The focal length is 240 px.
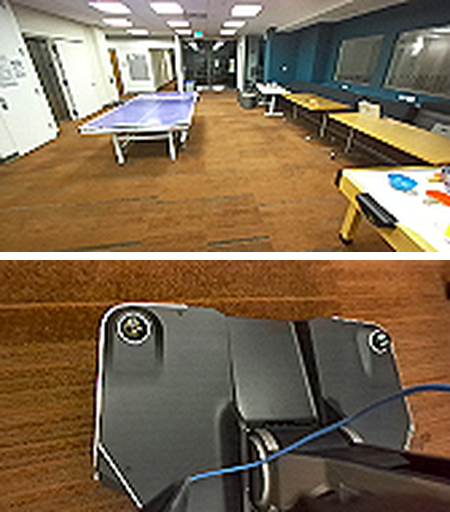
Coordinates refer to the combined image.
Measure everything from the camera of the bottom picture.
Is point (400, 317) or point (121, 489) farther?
point (400, 317)

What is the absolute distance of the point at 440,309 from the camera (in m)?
1.084

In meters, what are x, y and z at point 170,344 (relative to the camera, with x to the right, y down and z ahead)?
(-0.097, -0.074, 0.432)

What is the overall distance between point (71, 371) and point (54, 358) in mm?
53

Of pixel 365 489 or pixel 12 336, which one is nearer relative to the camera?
pixel 365 489

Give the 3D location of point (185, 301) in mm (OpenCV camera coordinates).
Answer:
(-120, -263, 753)

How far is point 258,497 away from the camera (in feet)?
1.125

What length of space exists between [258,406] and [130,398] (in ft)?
0.773

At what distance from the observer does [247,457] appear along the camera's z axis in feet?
1.191

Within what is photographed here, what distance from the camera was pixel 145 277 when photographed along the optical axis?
0.728 meters

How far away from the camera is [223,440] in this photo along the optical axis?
0.409 m

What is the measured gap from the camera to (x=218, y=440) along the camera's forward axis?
1.339ft

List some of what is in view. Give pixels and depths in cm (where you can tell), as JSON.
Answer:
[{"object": "thin blue cable", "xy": [296, 446]}, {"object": "wide dark grey plate", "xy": [167, 395], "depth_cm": 41.2}, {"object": "round silvery fitting", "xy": [135, 328], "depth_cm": 41.6}]

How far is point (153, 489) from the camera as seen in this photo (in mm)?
371

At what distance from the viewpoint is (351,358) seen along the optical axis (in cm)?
54.6

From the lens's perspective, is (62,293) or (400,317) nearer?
(62,293)

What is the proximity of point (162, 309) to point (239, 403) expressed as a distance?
0.224 metres

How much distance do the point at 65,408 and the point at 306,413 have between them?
59.1 centimetres
